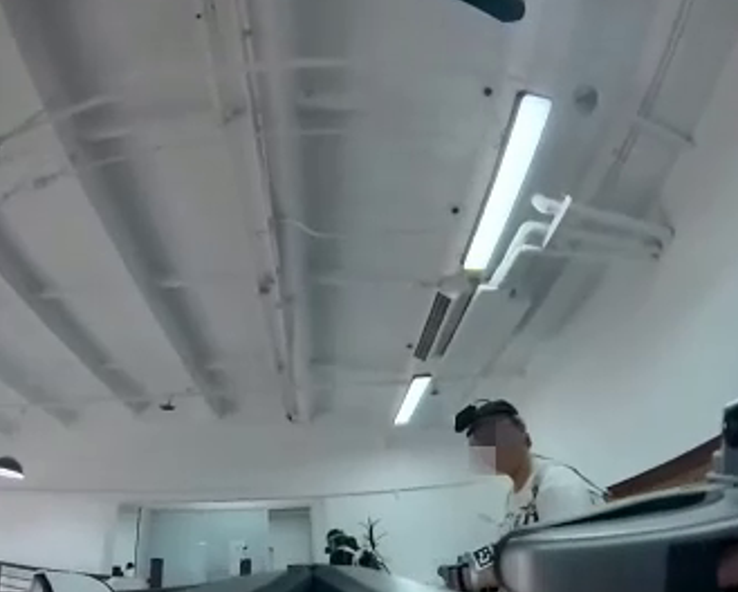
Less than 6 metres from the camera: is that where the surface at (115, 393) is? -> Yes
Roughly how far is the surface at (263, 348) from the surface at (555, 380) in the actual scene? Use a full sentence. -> In the real scene, the surface at (263, 348) and the surface at (555, 380) are separated by 3.30 metres, point to point.
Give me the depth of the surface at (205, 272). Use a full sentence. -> Looking through the camera, the surface at (205, 272) is about 2.91 metres away.
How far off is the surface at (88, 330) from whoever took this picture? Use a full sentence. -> The depth of the surface at (88, 330) is 3.15 metres.
